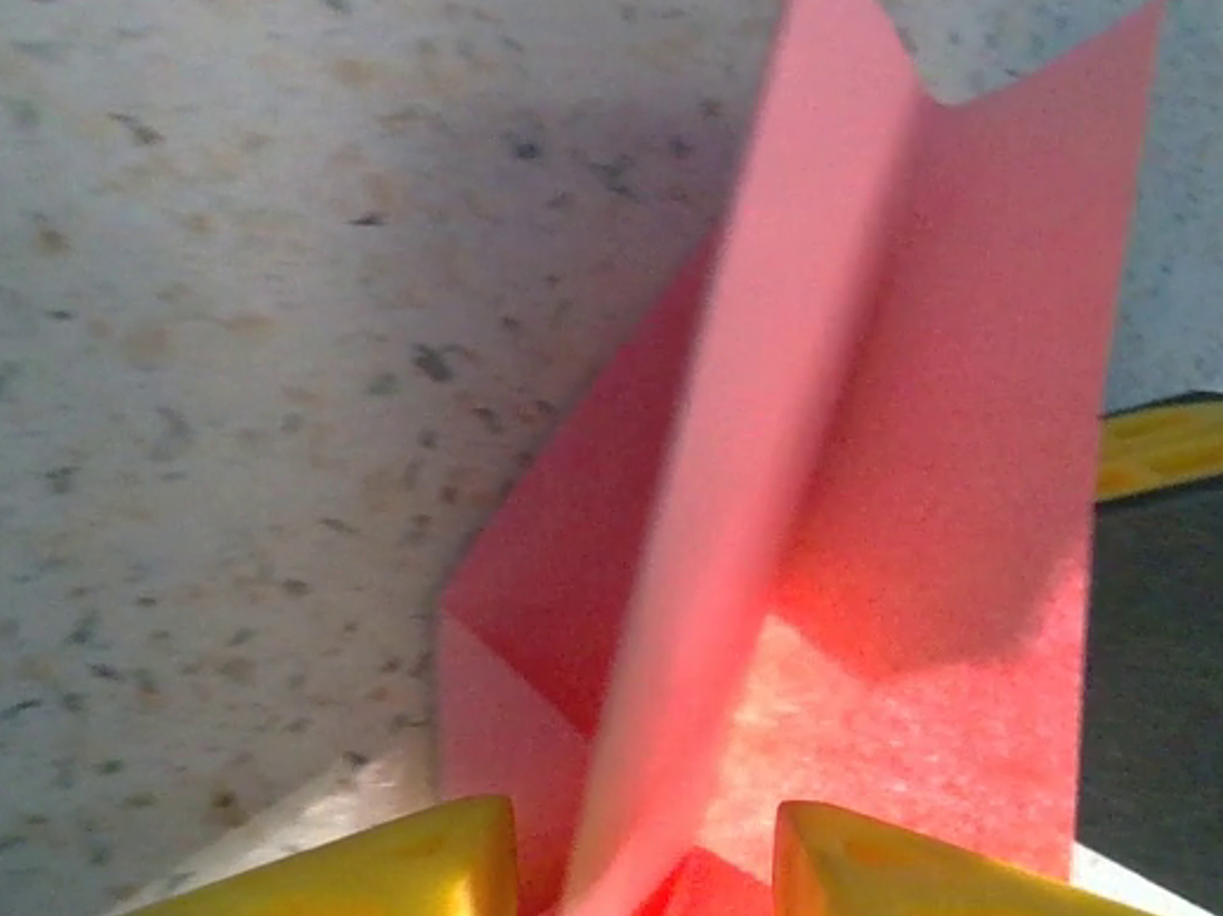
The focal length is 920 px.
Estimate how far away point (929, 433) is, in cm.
11.1
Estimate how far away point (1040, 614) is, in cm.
10.3
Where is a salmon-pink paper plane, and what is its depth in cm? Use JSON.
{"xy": [785, 572], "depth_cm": 12.2}
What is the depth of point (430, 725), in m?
0.108
